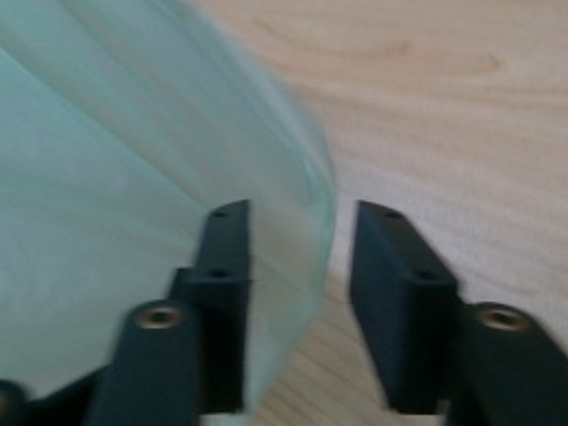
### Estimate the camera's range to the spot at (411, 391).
3.0 in

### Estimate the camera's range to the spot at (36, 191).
7.9 in

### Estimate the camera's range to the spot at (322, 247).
7.3 in

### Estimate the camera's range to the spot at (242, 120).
8.4 in

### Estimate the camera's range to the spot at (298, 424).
6.1 in

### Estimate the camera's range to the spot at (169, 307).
2.8 in

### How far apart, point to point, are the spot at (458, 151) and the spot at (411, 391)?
5.4 in

